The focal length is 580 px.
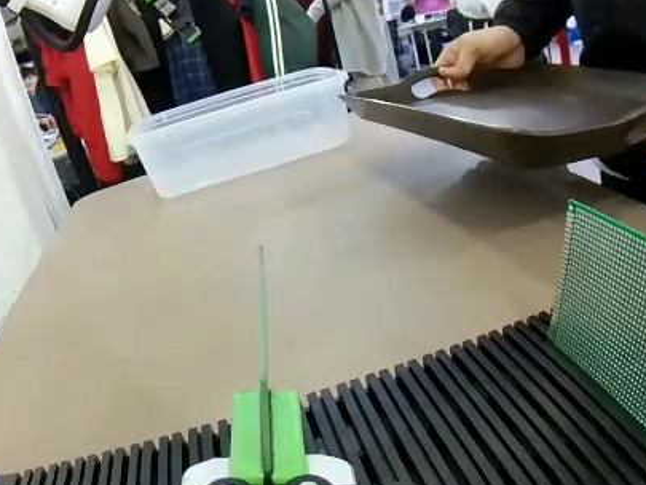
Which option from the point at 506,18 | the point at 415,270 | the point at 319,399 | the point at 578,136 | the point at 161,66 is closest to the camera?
the point at 319,399

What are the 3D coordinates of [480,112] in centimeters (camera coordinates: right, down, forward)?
(17.1, -13.9, 59.7)

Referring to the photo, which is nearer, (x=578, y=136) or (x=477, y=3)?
(x=578, y=136)

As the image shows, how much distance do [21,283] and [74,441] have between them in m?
1.794

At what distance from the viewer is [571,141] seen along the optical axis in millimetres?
367

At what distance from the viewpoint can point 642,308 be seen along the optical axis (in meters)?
0.211

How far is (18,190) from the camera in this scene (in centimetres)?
177.3

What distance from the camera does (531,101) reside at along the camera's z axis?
23.93 inches

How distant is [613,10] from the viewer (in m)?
0.541

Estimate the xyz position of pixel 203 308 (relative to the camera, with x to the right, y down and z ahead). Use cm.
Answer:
(-9.1, 5.0, 43.1)

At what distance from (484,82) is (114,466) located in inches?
25.52

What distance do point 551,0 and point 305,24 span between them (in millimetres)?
1339

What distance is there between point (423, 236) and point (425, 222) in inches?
1.21

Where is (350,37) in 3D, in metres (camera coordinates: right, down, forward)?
(0.172, -1.174, 3.176)

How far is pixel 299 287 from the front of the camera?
428 mm

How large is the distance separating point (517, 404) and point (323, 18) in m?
3.152

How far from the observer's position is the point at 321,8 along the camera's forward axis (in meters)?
3.045

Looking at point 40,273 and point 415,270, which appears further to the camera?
point 40,273

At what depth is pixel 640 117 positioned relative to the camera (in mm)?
358

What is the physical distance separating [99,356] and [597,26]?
60.6 cm

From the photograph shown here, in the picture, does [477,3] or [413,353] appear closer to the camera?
[413,353]

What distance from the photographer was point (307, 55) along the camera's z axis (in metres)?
1.905

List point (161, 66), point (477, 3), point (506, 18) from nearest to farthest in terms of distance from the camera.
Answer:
point (506, 18) → point (161, 66) → point (477, 3)
